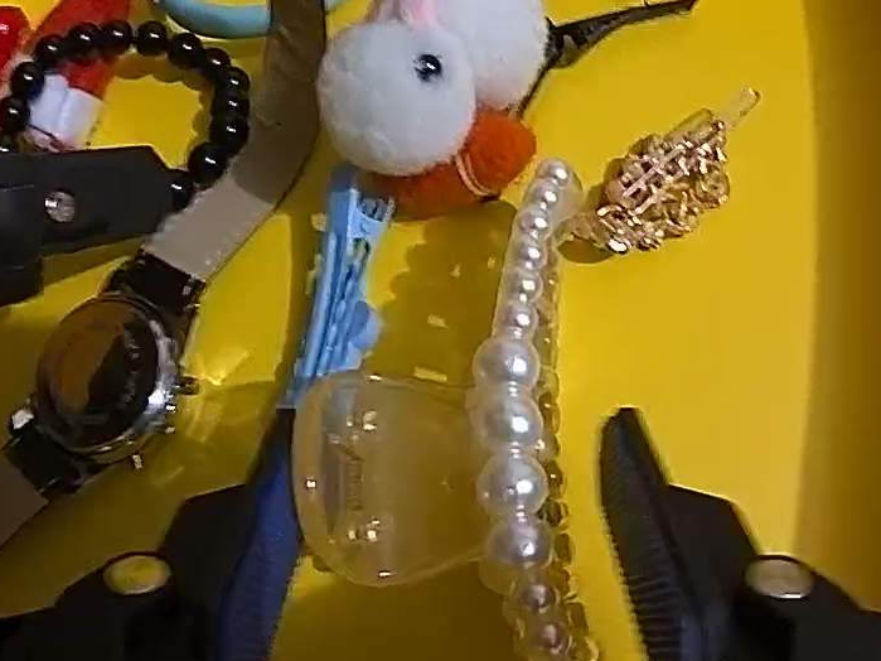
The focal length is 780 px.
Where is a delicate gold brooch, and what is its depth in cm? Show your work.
Pixel: (653, 196)
Edge pixels: (652, 136), (695, 226)
Span in the image = sqrt((695 - 652)^2 + (226 - 136)^2) = 100 px
True span ≈ 2.1 cm
Distance = focal length * true span / span in the image = 780 * 2.1 / 100 = 16.4 cm
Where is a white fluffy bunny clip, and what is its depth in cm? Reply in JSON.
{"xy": [421, 82], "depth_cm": 13.2}
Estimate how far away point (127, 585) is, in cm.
7.3
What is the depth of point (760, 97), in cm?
17.1
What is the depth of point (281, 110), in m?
0.171
